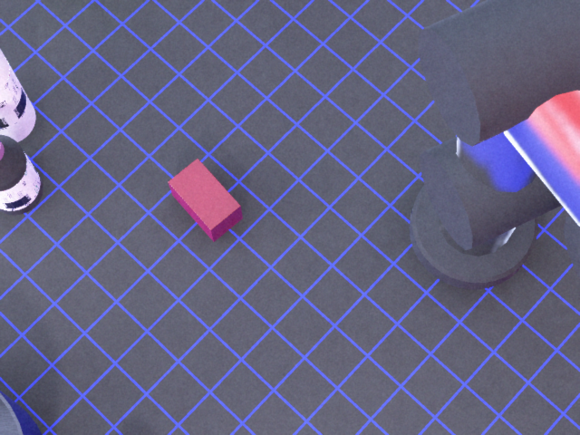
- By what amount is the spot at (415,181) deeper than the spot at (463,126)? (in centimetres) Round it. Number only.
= 32
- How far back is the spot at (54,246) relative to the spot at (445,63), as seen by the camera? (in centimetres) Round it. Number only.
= 33
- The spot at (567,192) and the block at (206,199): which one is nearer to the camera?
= spot at (567,192)
